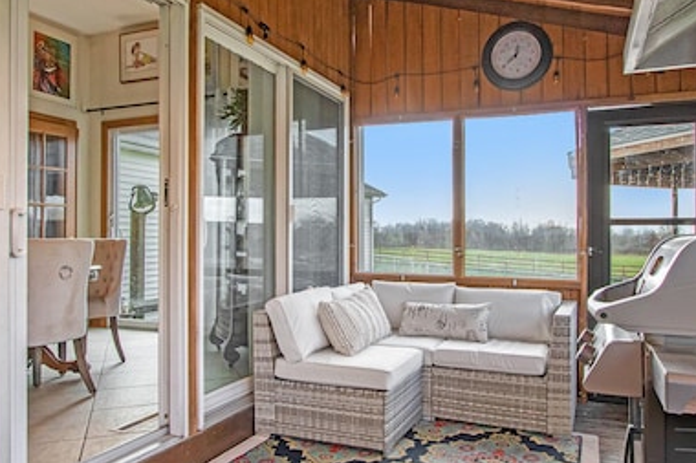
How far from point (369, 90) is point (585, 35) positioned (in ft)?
5.62

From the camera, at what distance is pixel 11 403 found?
199 centimetres

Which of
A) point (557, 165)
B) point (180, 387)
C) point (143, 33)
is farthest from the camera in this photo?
point (143, 33)

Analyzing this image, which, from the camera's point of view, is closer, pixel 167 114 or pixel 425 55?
pixel 167 114

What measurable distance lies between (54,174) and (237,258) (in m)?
3.31

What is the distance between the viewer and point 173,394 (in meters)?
2.80

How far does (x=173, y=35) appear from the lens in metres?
2.81

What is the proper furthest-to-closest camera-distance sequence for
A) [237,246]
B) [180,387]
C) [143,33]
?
[143,33] → [237,246] → [180,387]

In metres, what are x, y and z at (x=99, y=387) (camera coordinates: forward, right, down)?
(3.91, -1.69, 1.07)

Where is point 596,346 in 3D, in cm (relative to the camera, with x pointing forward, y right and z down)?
(187, 84, 39)

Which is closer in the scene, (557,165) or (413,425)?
(413,425)

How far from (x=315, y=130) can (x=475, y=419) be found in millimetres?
2362

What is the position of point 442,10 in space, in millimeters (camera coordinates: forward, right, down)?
(4459, 755, -1760)

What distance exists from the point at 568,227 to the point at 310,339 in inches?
83.8

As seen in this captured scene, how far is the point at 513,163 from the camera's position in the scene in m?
4.32

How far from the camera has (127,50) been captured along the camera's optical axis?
18.8 feet

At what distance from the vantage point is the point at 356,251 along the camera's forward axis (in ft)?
15.7

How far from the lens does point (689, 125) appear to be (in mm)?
3822

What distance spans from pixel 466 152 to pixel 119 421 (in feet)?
10.0

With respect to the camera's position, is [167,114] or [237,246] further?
[237,246]

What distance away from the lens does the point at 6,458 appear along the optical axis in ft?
6.51

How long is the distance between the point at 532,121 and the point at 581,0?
3.25 feet

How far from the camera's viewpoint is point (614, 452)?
3.04 metres
